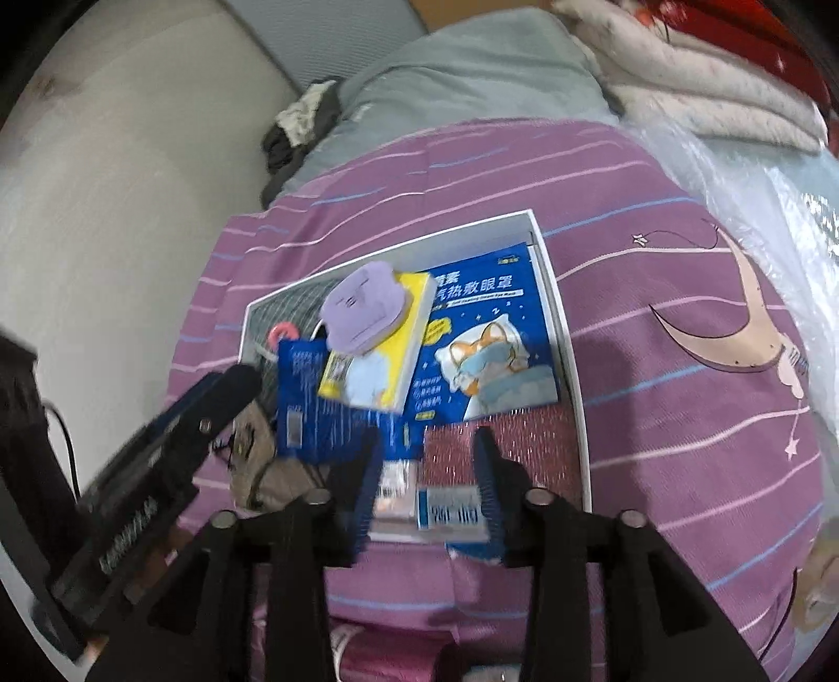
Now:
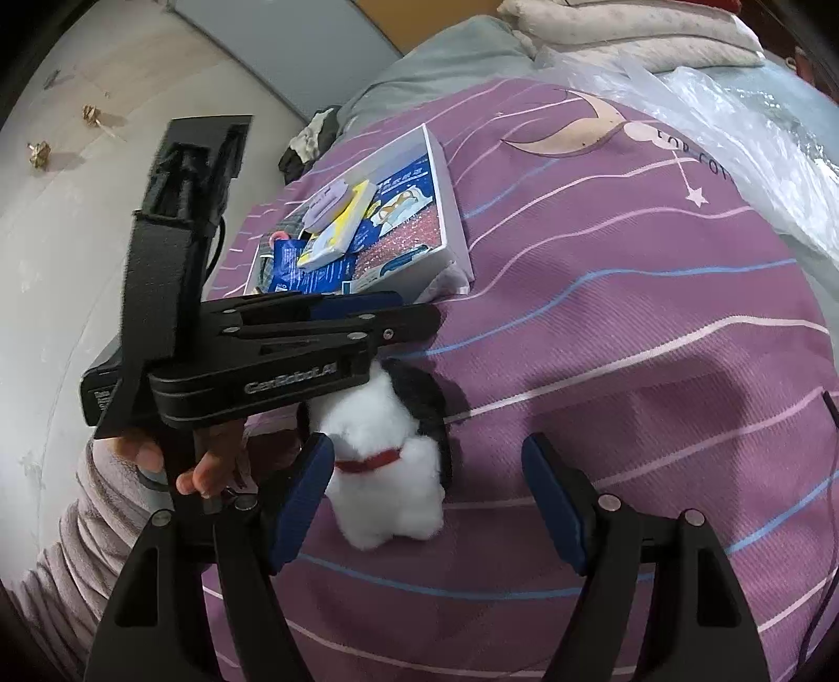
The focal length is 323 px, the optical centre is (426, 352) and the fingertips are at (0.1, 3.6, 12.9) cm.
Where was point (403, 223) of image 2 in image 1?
[507, 415]
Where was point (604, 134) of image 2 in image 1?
[762, 363]
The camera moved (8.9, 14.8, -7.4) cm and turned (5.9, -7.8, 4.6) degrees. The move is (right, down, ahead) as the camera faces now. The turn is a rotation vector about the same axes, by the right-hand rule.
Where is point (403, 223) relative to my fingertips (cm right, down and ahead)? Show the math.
Match in image 1: (507, 415)
Lens distortion: small
With the camera's turn undone = (507, 415) rotated by (-5.9, 7.8, -4.6) degrees = (565, 445)
Shift in y = 445 − 223 = 222 px
Pixels from centre = 445 − 352 = 93 px
Depth = (focal length × move down − pixels from centre × move ahead) ÷ shift = (323 × 14.8 − 93 × (-7.4)) ÷ 222 = (4780.4 − (-688.2)) ÷ 222 = 5468.6 ÷ 222 = 24.6 cm
Right of the camera ≈ -1.9 cm
Down from the camera ≈ -10.4 cm
Offset = (right, down, depth) − fingertips = (-1.9, -10.4, 24.6) − (0.1, 3.6, 12.9) = (-2.0, -14.0, 11.7) cm
Between the fingers? no
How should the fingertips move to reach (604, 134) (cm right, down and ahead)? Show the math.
Match in image 1: (762, 363)
Lens distortion: too large to triangulate
Depth ≈ 15.9 cm
Right of the camera ≈ 12.3 cm
Down from the camera ≈ -15.0 cm
Offset = (right, down, depth) − fingertips = (12.3, -15.0, 15.9) − (0.1, 3.6, 12.9) = (12.2, -18.6, 3.0) cm
Between the fingers? no
